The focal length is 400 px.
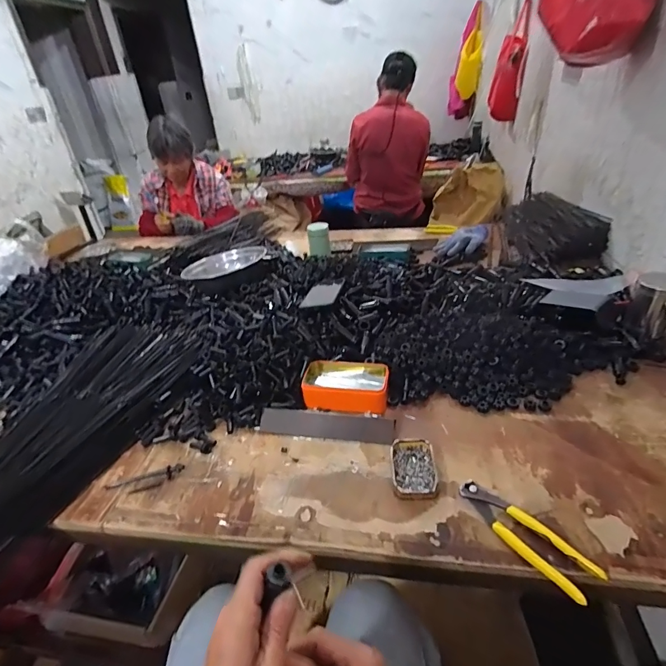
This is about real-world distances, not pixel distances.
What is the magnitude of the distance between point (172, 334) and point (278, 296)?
0.246 m

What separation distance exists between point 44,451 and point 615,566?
78.8cm

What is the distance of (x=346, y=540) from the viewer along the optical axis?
49.3cm

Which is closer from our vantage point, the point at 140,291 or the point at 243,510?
the point at 243,510

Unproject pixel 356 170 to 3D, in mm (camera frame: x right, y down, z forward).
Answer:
(110, -770, 1910)

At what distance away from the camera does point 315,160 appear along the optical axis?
2426 mm

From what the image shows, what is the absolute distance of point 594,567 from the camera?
0.425 metres

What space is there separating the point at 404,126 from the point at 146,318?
1.403 meters

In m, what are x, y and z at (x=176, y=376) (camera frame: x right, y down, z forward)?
(-0.295, 0.083, 0.756)

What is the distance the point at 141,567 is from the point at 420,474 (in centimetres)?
86.7

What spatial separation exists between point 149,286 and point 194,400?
45.0 cm

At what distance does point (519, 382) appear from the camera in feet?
2.183

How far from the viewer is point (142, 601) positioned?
967 mm

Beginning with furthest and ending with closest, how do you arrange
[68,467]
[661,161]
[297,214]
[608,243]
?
[297,214] → [608,243] → [661,161] → [68,467]

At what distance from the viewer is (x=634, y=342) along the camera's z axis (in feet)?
2.395

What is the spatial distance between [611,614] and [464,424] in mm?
663

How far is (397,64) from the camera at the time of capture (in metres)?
1.691

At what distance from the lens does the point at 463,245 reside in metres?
1.114

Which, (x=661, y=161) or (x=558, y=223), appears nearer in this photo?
(x=661, y=161)

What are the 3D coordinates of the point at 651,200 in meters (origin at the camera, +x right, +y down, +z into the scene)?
(0.632, -0.263, 0.798)

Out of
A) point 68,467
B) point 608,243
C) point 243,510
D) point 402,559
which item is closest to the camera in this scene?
point 402,559

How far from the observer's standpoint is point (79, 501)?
0.576m

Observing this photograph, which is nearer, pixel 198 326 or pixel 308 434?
pixel 308 434
